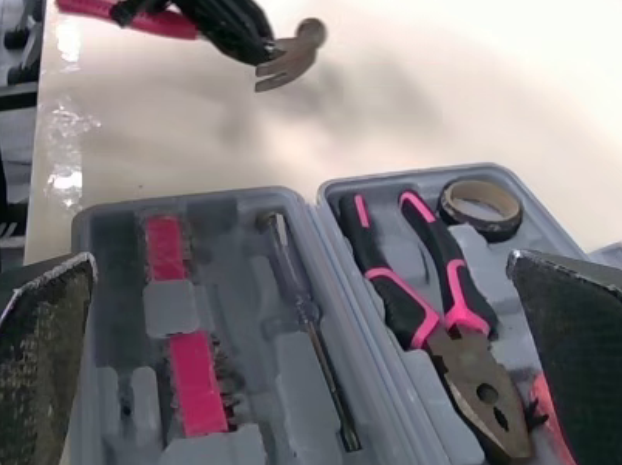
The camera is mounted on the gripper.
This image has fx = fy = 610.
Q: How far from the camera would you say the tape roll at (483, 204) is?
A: The camera is 32.8 cm from the tape roll at (483, 204).
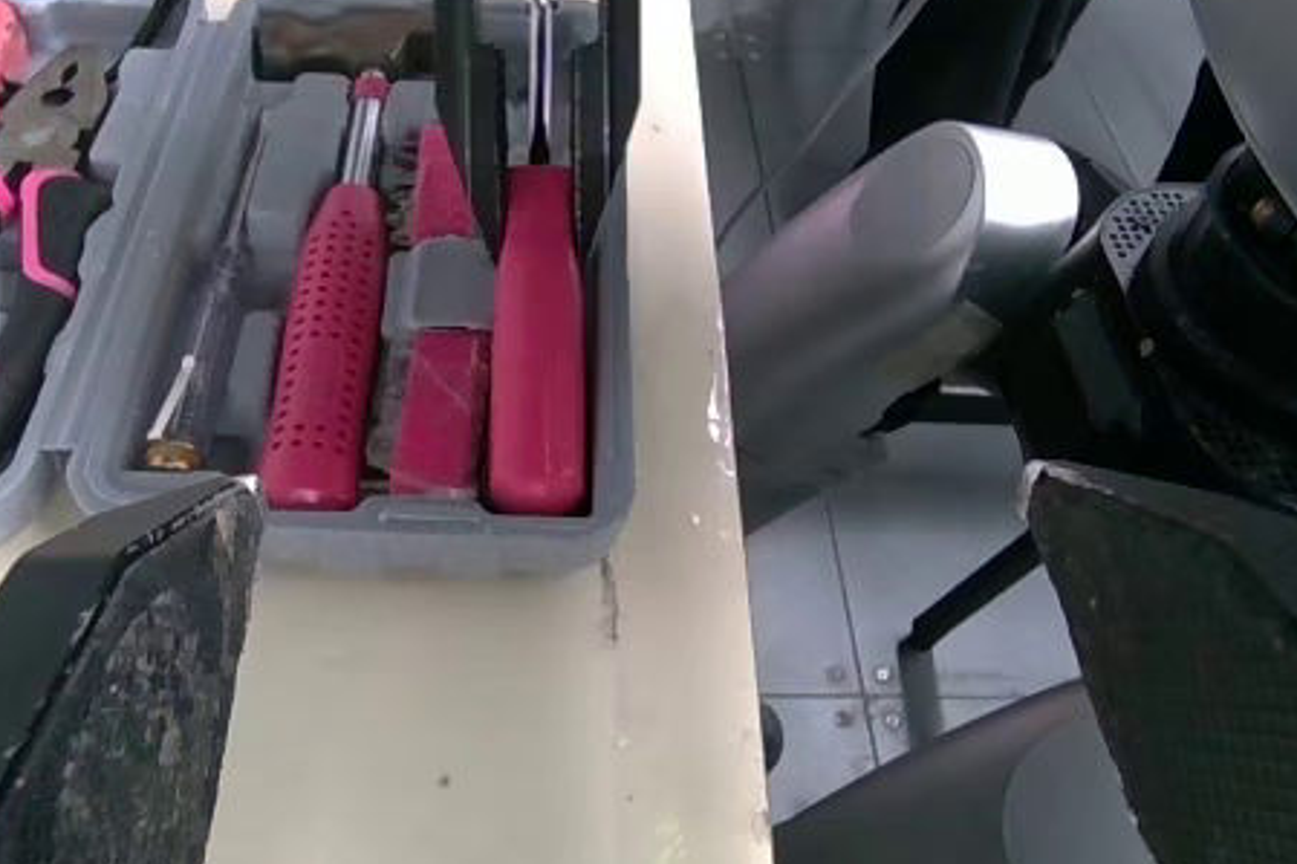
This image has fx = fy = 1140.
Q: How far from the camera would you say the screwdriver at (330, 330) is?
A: The camera is 26.2 cm from the screwdriver at (330, 330).
